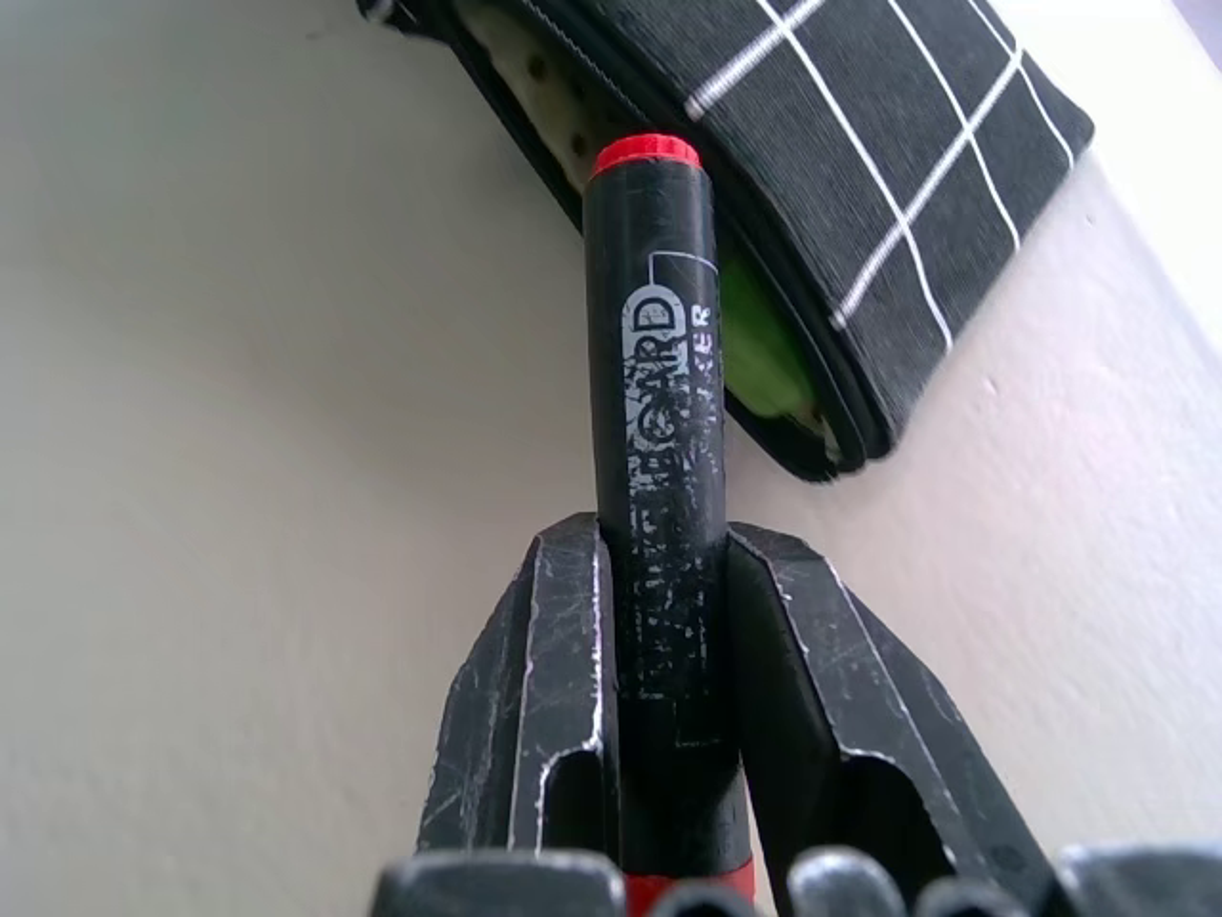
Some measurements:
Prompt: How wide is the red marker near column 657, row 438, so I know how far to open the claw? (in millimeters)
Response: Something like 15mm.

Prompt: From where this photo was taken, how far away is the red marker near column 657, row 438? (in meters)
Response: Depth: 0.089m.

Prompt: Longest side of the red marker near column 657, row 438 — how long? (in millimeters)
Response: Looks like 88mm.

